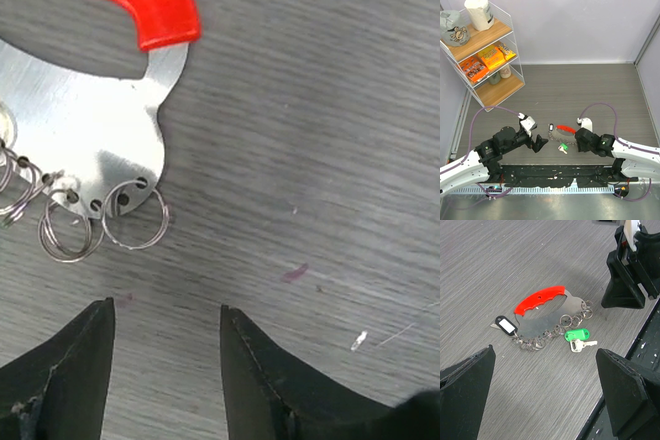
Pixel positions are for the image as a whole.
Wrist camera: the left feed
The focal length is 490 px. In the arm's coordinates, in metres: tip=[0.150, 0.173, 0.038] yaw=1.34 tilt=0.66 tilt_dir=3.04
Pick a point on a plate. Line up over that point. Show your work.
Plate: pixel (42, 82)
Where the gripper would land: (172, 294)
Error right in the picture ~ -0.043 m
Error up in the picture ~ 0.072 m
Picture right, in the arm's axes = (cos(yaw), sin(yaw)) = (cos(1.34), sin(1.34)) = (0.229, 0.973)
Picture up, in the arm's axes = (-sin(yaw), cos(yaw)) = (-0.973, 0.229)
Move = error right * picture right + error up * picture up = -0.043 * (0.229, 0.973) + 0.072 * (-0.973, 0.229) = (-0.080, -0.025) m
Goal = tip + move = (0.150, 0.173) + (-0.080, -0.025) = (0.070, 0.148) m
Length of the move = sqrt((-0.080)**2 + (-0.025)**2) = 0.084 m
Lined up before moving (within 0.02 m)? 0.084 >= 0.02, so no
